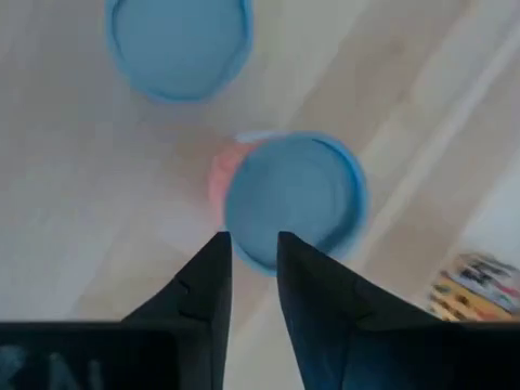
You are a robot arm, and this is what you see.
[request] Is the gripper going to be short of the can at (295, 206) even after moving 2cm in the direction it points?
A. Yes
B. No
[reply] A.
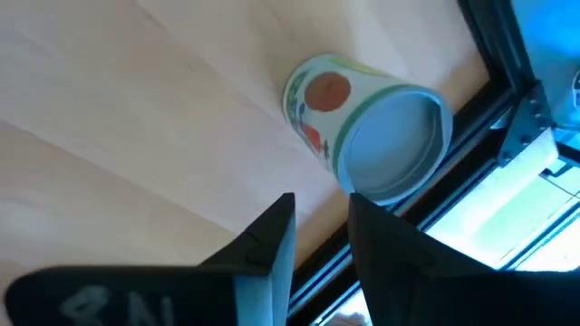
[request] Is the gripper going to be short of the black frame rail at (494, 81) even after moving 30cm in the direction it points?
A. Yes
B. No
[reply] B.
